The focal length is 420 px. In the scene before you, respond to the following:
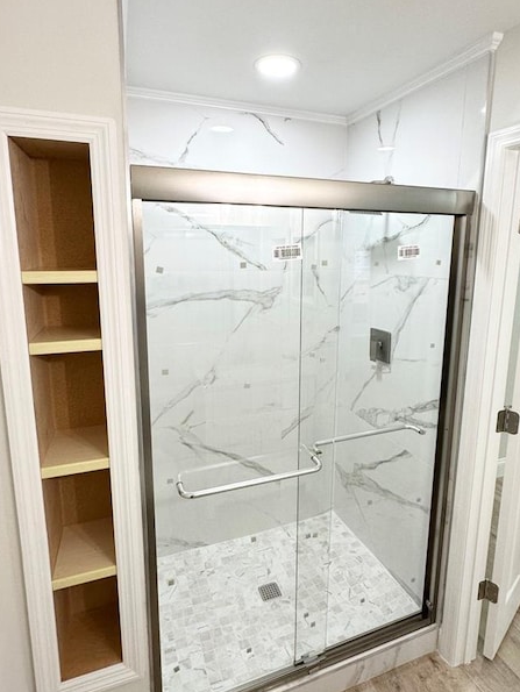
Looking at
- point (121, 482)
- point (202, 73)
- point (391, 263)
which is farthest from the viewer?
point (391, 263)

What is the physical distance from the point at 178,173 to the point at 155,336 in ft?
3.47

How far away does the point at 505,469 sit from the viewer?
1.62 metres

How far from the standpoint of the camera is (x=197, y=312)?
206cm

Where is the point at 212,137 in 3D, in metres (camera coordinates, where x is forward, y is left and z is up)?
(2.04, 0.24, 1.05)

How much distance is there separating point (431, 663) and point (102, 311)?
6.38 feet

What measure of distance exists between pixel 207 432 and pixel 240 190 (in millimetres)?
1423

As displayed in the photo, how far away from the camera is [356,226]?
1.95m

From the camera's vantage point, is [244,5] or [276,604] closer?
[244,5]

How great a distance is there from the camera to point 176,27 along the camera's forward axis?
1291mm

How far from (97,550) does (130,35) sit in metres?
1.62

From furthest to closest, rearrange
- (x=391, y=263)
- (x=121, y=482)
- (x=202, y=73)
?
1. (x=391, y=263)
2. (x=202, y=73)
3. (x=121, y=482)

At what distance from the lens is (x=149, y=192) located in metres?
1.03

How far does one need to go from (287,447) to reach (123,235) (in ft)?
5.19

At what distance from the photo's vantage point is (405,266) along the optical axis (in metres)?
1.90

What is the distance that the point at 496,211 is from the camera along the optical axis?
140cm

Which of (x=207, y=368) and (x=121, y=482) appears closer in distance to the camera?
(x=121, y=482)

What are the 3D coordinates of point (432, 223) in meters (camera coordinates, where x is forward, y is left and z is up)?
(1.68, -0.71, 0.51)

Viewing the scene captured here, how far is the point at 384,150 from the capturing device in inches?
78.4

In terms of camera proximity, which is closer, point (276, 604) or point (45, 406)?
point (45, 406)

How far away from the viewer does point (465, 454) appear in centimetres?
163

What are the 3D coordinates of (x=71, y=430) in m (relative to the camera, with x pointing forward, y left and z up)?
(1.32, 0.57, -0.25)

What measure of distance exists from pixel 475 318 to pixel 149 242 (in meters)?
1.30
